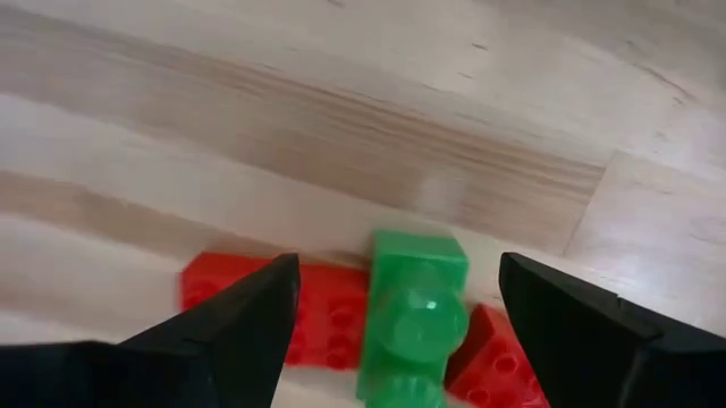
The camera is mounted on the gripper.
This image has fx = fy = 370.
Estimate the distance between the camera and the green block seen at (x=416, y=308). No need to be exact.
0.12 m.

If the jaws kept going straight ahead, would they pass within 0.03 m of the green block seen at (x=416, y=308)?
Yes.

